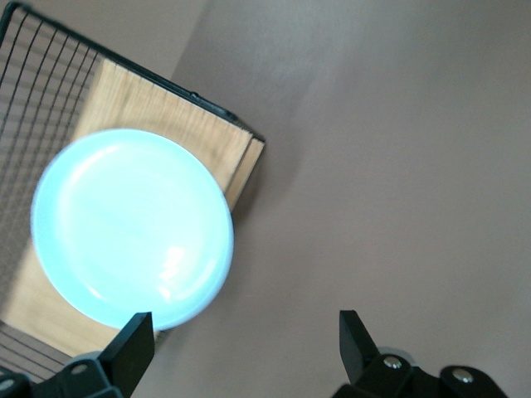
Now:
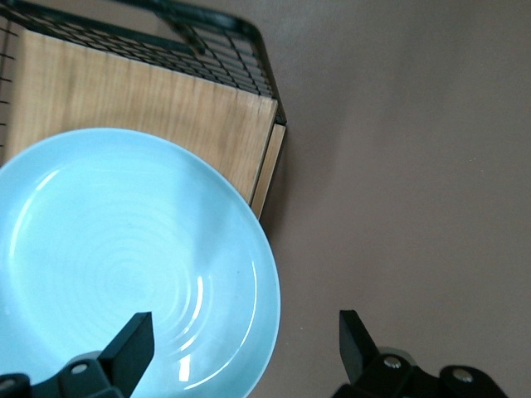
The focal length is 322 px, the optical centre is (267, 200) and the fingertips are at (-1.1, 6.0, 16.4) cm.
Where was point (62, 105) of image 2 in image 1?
[118, 109]
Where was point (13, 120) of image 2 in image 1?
[84, 112]
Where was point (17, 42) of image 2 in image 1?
[97, 66]
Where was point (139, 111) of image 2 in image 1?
[166, 123]
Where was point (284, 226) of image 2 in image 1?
[252, 215]
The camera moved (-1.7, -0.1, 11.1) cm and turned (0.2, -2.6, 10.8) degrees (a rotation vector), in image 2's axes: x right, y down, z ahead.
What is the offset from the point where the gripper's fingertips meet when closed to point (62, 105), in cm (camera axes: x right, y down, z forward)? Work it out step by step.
In image 1: (118, 109)
Lens distortion: small
Corrected for the turn = (118, 109) rotated by (-0.2, 2.6, -10.8) degrees = (122, 140)
Shift in x = 122 − 62 = 60 px
Pixels from centre = 122 − 267 = -145 px
Depth = (focal length × move right − pixels from centre × move ahead) / shift = (322 × (-1.7) − (-145) × 11.1) / 60 = (-547.4 − (-1609.5)) / 60 = 1062.1 / 60 = 17.7 cm
Right of the camera ≈ -11.4 cm
Down from the camera ≈ -5.3 cm
Offset = (right, down, depth) − fingertips = (-11.4, -5.3, 17.7) − (-1.1, 6.0, 16.4) = (-10.3, -11.3, 1.3) cm
If I closed now, would that point be between the fingertips? no
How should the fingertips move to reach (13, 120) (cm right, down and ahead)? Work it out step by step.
In image 1: (84, 112)
Lens distortion: small
Corrected for the turn = (84, 112) rotated by (-0.2, 2.6, -10.8) degrees = (90, 149)
Shift in x = 90 − 13 = 77 px
Pixels from centre = 90 − 267 = -177 px
Depth = (focal length × move right − pixels from centre × move ahead) / shift = (322 × (-1.7) − (-177) × 11.1) / 77 = (-547.4 − (-1964.7)) / 77 = 1417.3 / 77 = 18.4 cm
Right of the camera ≈ -14.7 cm
Down from the camera ≈ -4.6 cm
Offset = (right, down, depth) − fingertips = (-14.7, -4.6, 18.4) − (-1.1, 6.0, 16.4) = (-13.6, -10.6, 2.0) cm
If I closed now, would that point be between the fingertips? no
